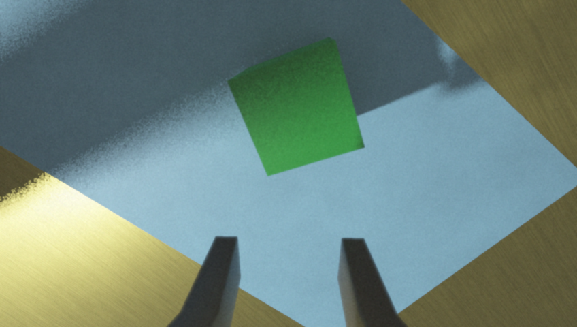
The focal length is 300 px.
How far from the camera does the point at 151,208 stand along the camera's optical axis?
21.7 centimetres

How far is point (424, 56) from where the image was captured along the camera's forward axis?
0.16 m

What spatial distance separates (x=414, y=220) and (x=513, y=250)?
0.08m

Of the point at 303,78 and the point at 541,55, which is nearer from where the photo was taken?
the point at 303,78

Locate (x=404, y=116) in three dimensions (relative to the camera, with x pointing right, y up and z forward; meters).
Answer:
(0.069, 0.028, 0.177)

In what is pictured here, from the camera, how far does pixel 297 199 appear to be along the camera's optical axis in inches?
8.11

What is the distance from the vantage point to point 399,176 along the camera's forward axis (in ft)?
0.63

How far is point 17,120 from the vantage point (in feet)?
0.64

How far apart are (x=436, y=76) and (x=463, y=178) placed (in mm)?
70

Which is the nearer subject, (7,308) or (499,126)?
(499,126)

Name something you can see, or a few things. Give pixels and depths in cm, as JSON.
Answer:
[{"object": "block", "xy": [298, 107], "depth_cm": 13.1}]

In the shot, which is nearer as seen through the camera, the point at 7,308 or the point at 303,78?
the point at 303,78

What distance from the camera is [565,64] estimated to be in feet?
0.53

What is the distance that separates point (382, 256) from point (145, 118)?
190 millimetres

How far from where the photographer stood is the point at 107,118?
0.19 metres

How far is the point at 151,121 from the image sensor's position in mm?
189

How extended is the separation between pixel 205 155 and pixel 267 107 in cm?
8.2

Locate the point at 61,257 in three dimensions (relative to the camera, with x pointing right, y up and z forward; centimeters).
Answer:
(-18.5, -7.6, 24.4)
